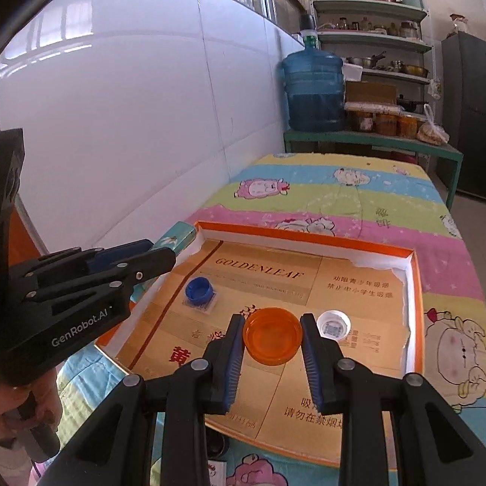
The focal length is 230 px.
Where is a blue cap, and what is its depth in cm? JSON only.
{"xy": [199, 289], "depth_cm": 25.1}
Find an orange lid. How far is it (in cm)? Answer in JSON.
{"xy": [273, 335], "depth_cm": 11.3}
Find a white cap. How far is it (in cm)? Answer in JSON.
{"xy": [334, 323], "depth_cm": 20.0}
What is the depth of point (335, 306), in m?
0.228
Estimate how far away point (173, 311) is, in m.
0.242
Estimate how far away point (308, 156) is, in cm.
62.9
